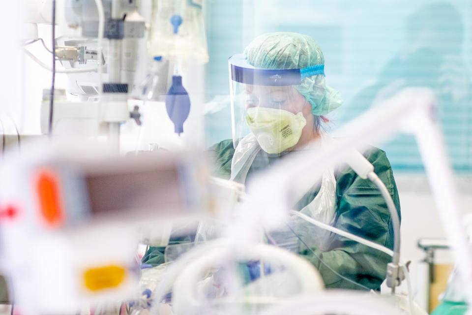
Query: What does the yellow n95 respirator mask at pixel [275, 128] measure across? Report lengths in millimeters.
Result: About 124 mm.
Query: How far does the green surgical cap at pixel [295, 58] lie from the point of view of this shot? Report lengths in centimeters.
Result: Looks like 154.4 cm.
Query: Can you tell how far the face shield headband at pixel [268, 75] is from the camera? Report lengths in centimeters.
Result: I'd say 152.3 cm.
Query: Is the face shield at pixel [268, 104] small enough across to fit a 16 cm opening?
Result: no
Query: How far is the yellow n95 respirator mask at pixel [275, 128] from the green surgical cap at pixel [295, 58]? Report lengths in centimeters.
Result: Straight line: 15.4 cm.
